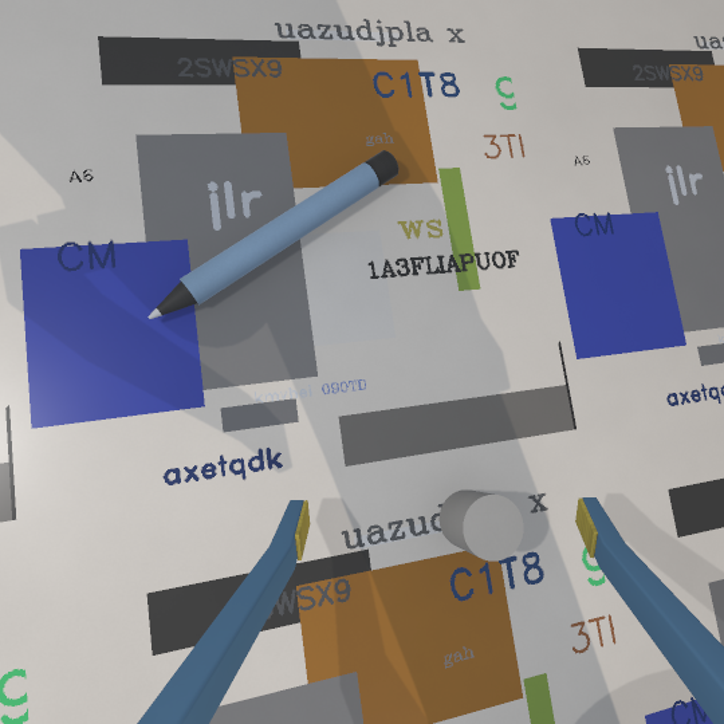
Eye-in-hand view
### Tell me the sideways offset of the pen relative to the end effector.
Left by 5.7cm

### Given the wrist camera frame, should the end effector be moved up or down to point directly at the pen?
Up

### How far are you from the cap? Measure from the fingertips.
1.4cm

### Is the point at <707, 421> positioned to the left or right of the gripper in this frame?
Right

### Operator here: in the gripper camera, should I jog up or down to aim at the point at <275, 35>?
Up

